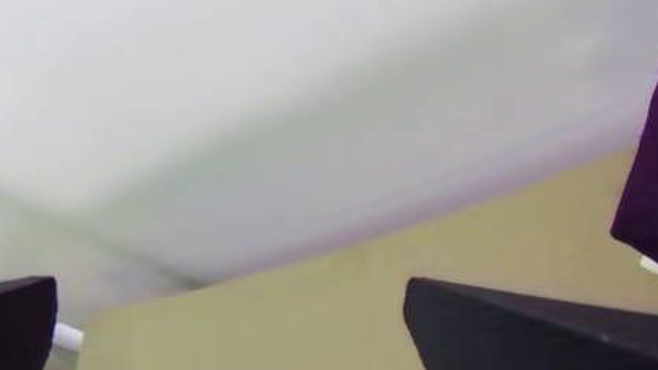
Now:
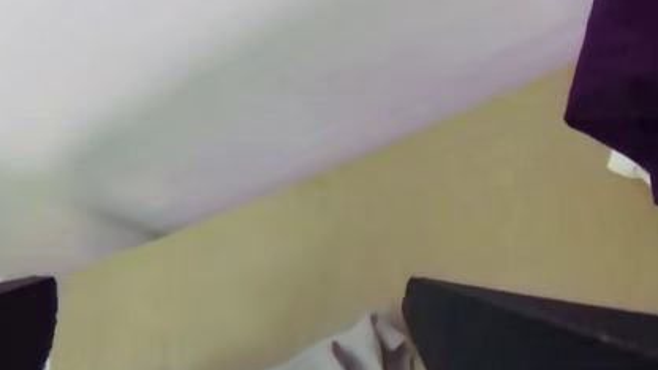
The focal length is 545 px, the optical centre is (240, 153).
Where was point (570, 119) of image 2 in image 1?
[615, 233]
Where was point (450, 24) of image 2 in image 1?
[495, 106]
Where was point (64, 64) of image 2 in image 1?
[111, 116]
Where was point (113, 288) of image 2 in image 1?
[139, 332]
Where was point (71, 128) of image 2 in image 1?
[111, 177]
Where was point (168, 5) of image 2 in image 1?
[223, 71]
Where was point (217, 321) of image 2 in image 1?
out of view
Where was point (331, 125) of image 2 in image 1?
[369, 192]
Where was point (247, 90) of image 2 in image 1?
[291, 156]
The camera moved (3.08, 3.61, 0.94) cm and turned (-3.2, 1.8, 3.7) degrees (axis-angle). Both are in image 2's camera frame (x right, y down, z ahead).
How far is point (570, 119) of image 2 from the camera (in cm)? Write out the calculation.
Match in image 1: (615, 233)
Lens distortion: too large to triangulate
Depth ≈ 25.8 cm
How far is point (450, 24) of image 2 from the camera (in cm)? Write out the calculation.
Match in image 1: (495, 106)
Lens distortion: too large to triangulate
Depth ≈ 51.0 cm
